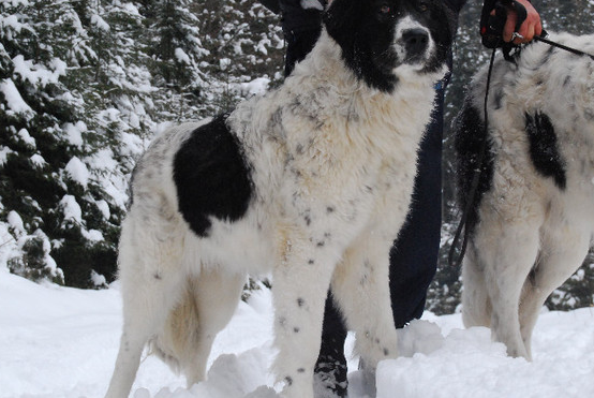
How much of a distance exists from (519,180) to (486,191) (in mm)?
188

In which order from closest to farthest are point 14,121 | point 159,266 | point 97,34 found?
point 159,266 < point 14,121 < point 97,34

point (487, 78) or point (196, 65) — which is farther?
point (196, 65)

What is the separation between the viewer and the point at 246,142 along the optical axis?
10.5 feet

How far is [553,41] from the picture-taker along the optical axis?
12.3ft

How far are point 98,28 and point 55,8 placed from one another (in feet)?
3.04

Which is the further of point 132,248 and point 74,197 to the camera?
point 74,197

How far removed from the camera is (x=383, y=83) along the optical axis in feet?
9.98

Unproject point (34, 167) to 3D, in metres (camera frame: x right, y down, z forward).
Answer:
(-3.43, -0.41, 9.01)

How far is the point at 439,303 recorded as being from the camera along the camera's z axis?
20.4 metres

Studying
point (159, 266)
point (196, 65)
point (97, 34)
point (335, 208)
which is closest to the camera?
point (335, 208)

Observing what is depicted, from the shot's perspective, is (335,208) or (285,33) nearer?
(335,208)

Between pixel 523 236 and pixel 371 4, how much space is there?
154 cm

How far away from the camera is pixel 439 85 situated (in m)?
3.50

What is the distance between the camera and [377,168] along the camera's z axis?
302 cm

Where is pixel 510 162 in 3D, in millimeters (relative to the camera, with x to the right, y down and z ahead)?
(1124, -192, 3673)

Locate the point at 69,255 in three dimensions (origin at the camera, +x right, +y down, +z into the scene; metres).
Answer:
(-3.22, 0.80, 9.73)

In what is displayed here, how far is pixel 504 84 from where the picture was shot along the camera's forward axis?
3.77 meters

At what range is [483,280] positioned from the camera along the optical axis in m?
3.93

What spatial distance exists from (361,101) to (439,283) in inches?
810

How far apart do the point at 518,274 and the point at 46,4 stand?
8.33 meters

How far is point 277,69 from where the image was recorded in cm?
1785

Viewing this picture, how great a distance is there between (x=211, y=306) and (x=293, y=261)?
105 centimetres
